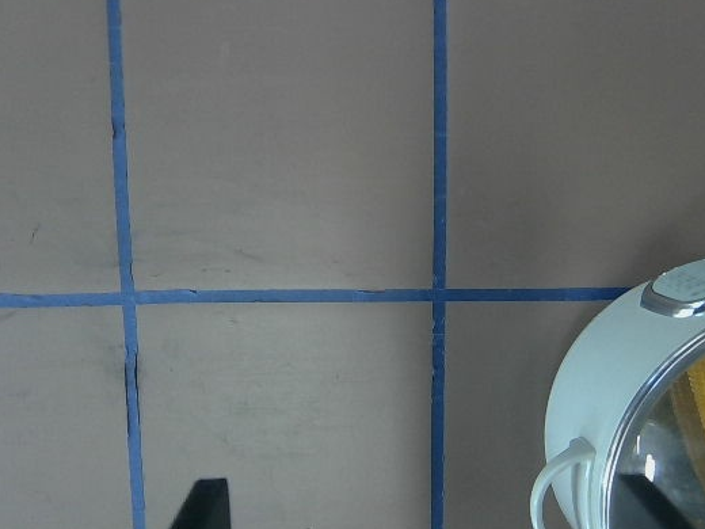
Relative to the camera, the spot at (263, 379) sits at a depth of 496 mm.
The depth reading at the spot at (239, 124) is 474 mm.
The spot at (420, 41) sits 462 mm from the camera.
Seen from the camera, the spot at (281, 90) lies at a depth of 470 mm.
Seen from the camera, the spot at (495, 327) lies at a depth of 483 mm.
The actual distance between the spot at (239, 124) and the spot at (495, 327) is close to 250 mm.
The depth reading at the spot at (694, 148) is 461 mm.
